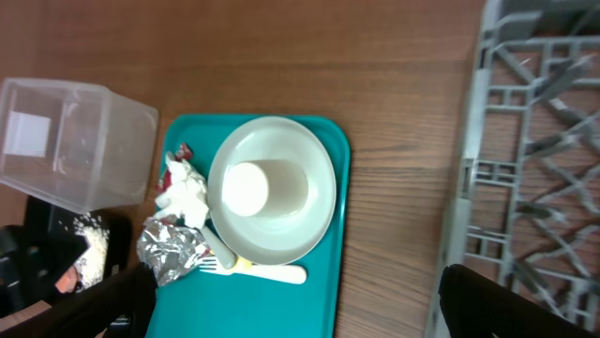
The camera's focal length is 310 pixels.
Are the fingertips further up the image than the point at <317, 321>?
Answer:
Yes
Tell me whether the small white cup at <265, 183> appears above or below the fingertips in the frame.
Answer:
Above
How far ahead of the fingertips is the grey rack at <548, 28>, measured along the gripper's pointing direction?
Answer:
22.0 cm
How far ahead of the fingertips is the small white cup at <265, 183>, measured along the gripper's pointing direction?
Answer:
20.2 cm
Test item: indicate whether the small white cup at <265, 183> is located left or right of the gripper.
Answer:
Left
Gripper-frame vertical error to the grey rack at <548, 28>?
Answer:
Up: 7.2 cm
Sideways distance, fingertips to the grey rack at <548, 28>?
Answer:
Right: 21.8 cm
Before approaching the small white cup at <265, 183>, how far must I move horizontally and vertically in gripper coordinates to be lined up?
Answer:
Left: 3.3 cm; down: 7.1 cm
